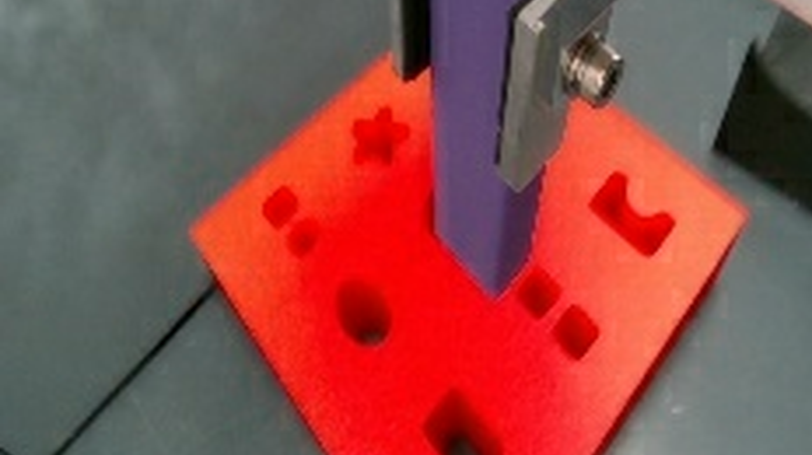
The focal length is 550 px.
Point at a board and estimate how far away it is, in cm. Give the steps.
Location: (316, 372)
Endpoints: (245, 181), (612, 432)
Apparent span = √((612 - 245)² + (432 - 181)²) = 445 px
Physical span ≈ 23.6 cm
Distance = focal length × physical span / apparent span = 550 × 23.6 / 445 = 29.2 cm
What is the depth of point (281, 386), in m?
0.331
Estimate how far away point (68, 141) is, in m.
0.322
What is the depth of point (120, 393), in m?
0.337
